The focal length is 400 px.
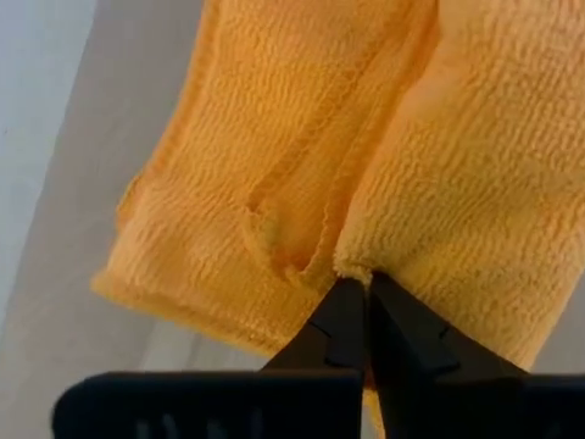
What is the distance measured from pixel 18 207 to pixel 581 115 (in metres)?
0.154

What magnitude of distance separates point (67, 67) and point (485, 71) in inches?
4.49

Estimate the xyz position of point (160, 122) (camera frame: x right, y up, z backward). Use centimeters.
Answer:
(-3.8, 2.8, -11.7)

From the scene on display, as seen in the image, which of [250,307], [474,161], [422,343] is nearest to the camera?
[422,343]

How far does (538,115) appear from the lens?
8.6 cm

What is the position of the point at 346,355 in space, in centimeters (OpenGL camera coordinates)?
(0.9, -2.2, -6.2)

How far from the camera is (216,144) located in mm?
111

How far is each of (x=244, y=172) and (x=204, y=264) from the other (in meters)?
0.027

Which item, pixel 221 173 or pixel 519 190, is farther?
pixel 221 173

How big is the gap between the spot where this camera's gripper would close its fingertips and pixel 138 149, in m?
0.075

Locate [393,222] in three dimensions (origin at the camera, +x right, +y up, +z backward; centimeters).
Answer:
(2.4, -0.1, -9.4)

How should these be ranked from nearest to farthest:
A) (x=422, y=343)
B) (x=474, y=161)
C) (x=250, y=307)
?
(x=422, y=343) → (x=474, y=161) → (x=250, y=307)

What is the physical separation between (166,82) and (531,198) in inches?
4.04

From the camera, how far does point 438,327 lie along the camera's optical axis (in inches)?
2.72

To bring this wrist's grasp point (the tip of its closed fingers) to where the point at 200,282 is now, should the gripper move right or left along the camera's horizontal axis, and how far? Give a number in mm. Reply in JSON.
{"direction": "left", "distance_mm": 43}

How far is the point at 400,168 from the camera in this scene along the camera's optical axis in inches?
3.65

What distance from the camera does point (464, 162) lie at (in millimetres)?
89

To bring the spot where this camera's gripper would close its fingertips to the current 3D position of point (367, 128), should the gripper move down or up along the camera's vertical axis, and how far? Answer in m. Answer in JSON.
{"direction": "up", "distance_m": 0.045}

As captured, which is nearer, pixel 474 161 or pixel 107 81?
pixel 474 161

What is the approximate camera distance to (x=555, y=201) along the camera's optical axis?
9.0cm

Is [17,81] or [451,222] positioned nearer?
[451,222]

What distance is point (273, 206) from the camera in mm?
108

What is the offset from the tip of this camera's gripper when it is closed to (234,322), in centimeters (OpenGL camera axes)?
(-3.4, -0.8, -0.1)

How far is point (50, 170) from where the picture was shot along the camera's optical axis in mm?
120

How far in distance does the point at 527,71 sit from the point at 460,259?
0.046 meters

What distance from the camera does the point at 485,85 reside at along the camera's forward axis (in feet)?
0.285

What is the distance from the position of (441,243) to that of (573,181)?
34 millimetres
